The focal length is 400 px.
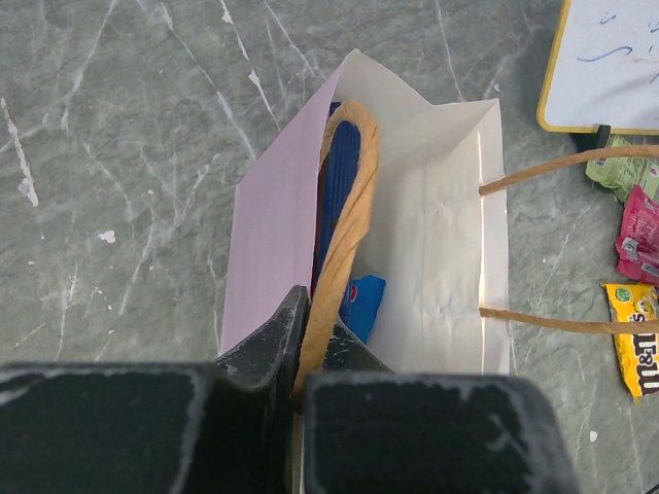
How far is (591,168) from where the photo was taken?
444 millimetres

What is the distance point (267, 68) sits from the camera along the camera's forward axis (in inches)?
16.14

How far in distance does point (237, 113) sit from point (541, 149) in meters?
0.338

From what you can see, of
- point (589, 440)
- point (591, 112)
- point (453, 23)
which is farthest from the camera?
point (453, 23)

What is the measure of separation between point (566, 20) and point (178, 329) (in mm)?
468

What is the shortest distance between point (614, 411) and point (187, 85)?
1.777 feet

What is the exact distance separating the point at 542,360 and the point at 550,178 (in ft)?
0.658

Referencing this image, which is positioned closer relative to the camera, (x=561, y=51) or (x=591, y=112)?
(x=561, y=51)

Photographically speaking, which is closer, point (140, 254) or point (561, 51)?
point (140, 254)

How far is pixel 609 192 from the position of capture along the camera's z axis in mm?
462

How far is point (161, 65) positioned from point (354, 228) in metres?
0.369

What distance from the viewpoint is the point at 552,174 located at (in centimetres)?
45.2

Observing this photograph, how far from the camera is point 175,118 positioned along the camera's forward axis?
0.382 m

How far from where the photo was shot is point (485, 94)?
0.456 metres

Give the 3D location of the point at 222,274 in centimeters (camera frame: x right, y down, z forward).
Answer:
(-9.5, 2.2, 36.3)

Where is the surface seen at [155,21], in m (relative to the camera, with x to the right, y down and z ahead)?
(-0.172, -0.227, 0.397)

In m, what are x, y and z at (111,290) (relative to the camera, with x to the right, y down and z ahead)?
(-0.185, 0.035, 0.343)

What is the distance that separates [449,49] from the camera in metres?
0.458

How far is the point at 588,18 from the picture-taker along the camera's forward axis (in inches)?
15.46

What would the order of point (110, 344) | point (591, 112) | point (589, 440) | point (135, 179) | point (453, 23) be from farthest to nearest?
point (453, 23)
point (591, 112)
point (589, 440)
point (135, 179)
point (110, 344)

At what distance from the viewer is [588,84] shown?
0.419 m

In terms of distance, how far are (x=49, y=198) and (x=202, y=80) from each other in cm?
17.6

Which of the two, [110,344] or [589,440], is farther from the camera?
[589,440]
